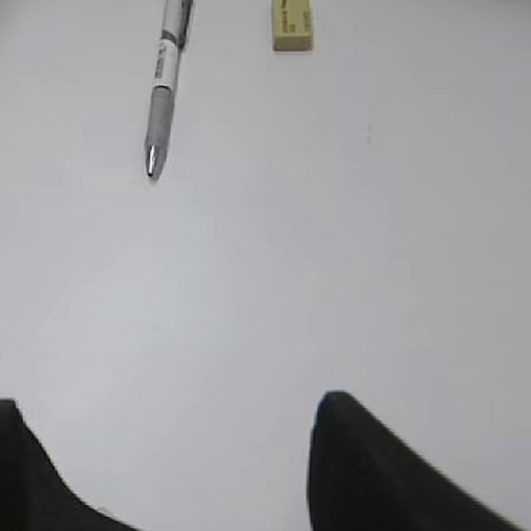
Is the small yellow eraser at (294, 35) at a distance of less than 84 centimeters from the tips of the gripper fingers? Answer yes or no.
yes
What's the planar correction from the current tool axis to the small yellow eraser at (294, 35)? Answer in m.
It's 0.076 meters right and 0.046 meters up in the gripper's frame.
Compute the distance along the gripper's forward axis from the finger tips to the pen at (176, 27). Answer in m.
Something like 0.339 meters.
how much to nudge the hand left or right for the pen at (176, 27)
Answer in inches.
I'd say 0.4 inches right.
